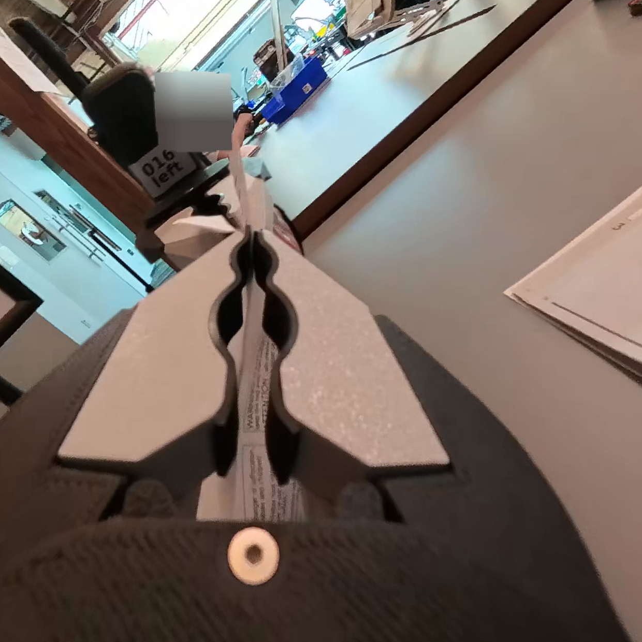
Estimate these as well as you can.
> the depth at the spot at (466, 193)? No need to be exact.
44 centimeters
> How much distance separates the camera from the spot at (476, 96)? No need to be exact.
59 centimeters
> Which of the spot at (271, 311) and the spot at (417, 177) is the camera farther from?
The spot at (417, 177)
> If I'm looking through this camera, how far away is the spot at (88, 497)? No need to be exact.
6 centimeters
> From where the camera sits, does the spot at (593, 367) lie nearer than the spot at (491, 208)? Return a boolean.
True
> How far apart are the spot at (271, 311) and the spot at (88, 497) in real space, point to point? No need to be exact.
6 centimeters
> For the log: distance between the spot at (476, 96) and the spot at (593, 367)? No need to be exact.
48 centimeters
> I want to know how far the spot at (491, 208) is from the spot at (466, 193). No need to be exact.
5 centimeters
